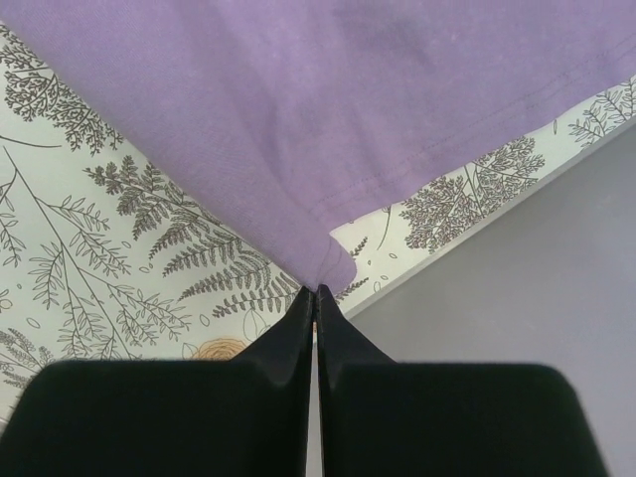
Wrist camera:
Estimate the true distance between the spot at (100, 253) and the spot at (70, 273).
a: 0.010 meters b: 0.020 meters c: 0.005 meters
b: 0.020 meters
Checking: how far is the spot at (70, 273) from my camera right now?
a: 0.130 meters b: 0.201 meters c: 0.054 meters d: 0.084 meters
b: 0.201 meters
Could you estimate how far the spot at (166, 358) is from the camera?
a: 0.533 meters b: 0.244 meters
b: 0.244 meters
